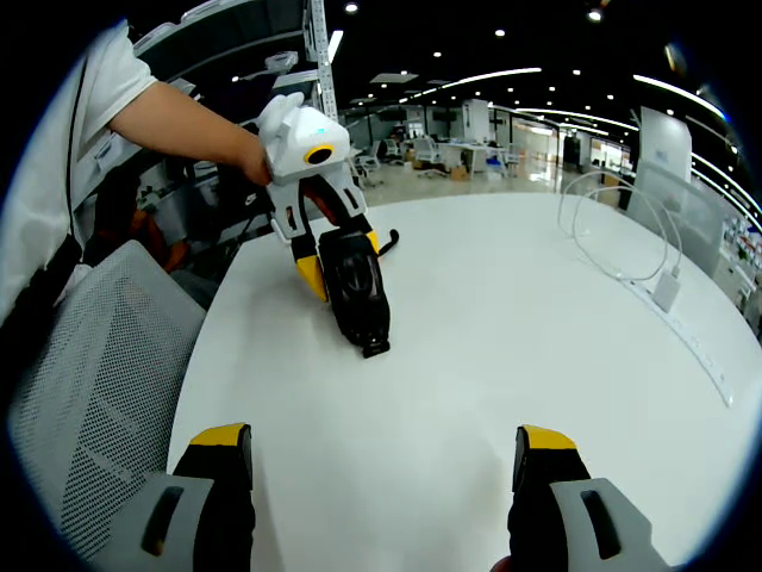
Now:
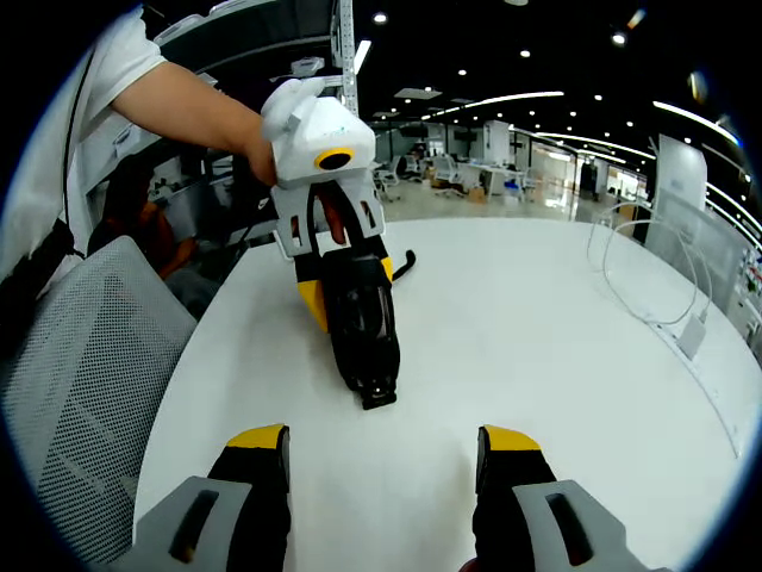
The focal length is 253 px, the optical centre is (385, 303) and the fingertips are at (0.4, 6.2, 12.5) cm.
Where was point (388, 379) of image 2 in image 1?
[381, 331]
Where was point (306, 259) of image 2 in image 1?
[301, 240]
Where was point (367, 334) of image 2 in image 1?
[361, 293]
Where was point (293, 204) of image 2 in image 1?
[286, 196]
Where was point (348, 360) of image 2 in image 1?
[347, 319]
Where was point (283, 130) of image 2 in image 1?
[276, 136]
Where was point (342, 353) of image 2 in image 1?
[341, 314]
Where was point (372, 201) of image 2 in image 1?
[353, 188]
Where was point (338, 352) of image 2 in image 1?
[338, 315]
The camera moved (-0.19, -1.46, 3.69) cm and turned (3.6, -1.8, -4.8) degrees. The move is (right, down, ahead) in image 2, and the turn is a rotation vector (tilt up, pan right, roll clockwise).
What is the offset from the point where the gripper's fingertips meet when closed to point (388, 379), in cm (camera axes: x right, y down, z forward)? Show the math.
Match in image 1: (381, 331)
Lens distortion: small
With the camera's turn undone = (381, 331) rotated by (-3.6, 1.8, 4.8) degrees = (386, 347)
Disparity in y = 347 - 379 = -32 px
Pixels from centre = 347 - 303 = 44 px
Depth = (focal length * move down - pixels from centre * move ahead) / disparity = (253 * (-1.46) - 44 * 3.69) / (-32) = (-369.38 - 162.36) / (-32) = -531.74 / (-32) = 16.6 cm
Right of the camera: about 0.3 cm
Down from the camera: about 5.2 cm
Offset = (right, down, depth) - fingertips = (0.3, 5.2, 16.6) - (0.4, 6.2, 12.5) = (-0.1, -1.0, 4.1) cm
Between the fingers? no
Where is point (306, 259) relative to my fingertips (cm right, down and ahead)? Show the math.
Match in image 1: (301, 240)
Lens distortion: too large to triangulate
Depth by eye: about 20.5 cm
Right of the camera: about -6.7 cm
Down from the camera: about -3.8 cm
Offset = (right, down, depth) - fingertips = (-6.7, -3.8, 20.5) - (0.4, 6.2, 12.5) = (-7.1, -10.0, 8.0) cm
Between the fingers? no
